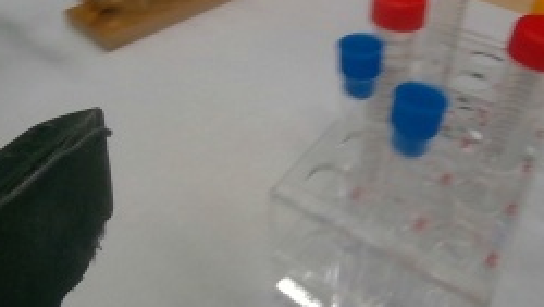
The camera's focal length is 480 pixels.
- the blue cap near (421, 101) estimated length: 2cm.
- the blue cap near (421, 101) range from camera: 14cm.
- depth to the wooden tube rack near (129, 14): 40cm.
